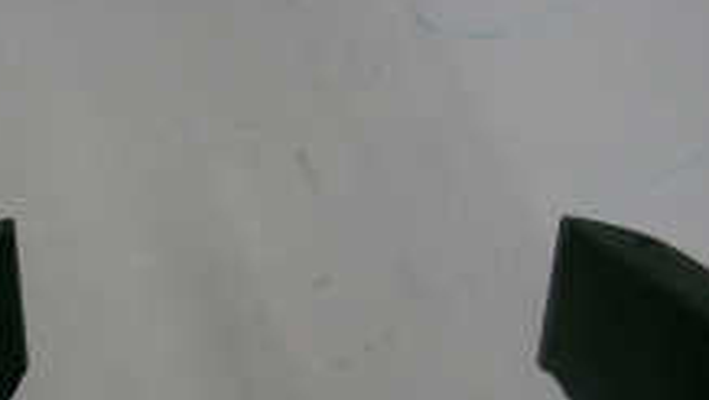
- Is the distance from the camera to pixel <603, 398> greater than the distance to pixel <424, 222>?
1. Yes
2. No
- 2
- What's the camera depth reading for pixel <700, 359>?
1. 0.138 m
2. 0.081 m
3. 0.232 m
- 2
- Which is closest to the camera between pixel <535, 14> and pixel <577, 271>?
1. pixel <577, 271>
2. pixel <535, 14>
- 1
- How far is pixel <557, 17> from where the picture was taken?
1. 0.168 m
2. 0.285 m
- 2
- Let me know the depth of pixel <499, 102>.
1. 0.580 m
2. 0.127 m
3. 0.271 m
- 3
